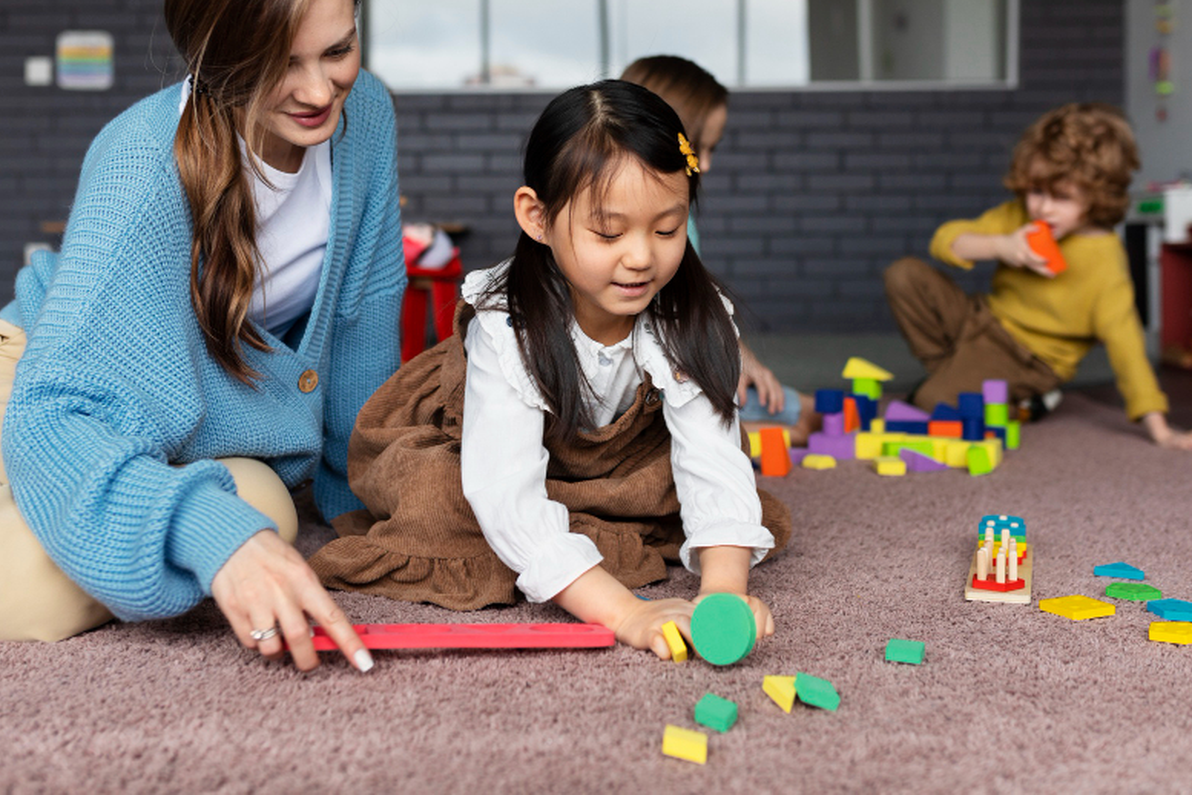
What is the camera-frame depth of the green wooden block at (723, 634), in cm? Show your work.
Edge pixels: (723, 592), (723, 665)
True span across the line of sight ≈ 6.7 cm
Apparent span = 665 - 592 = 73 px
Focal length ≈ 1170 px
Distance = focal length * true span / apparent span = 1170 * 6.7 / 73 = 107.4 cm
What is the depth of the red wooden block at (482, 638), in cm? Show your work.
Edge pixels: (312, 638), (614, 634)
True span across the line of sight ≈ 28.8 cm
Apparent span = sqrt((614 - 312)^2 + (638 - 634)^2) = 302 px
Distance = focal length * true span / apparent span = 1170 * 28.8 / 302 = 111.6 cm
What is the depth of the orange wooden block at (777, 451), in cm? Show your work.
Edge pixels: (774, 426), (776, 476)
True span across the line of sight ≈ 8.7 cm
Apparent span = sqrt((776 - 774)^2 + (476 - 426)^2) = 50 px
Distance = focal length * true span / apparent span = 1170 * 8.7 / 50 = 203.6 cm
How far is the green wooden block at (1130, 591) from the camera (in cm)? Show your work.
Edge pixels: (1105, 589), (1161, 593)
True span across the line of sight ≈ 6.4 cm
Apparent span = sqrt((1161 - 1105)^2 + (593 - 589)^2) = 56 px
Distance = focal length * true span / apparent span = 1170 * 6.4 / 56 = 133.7 cm
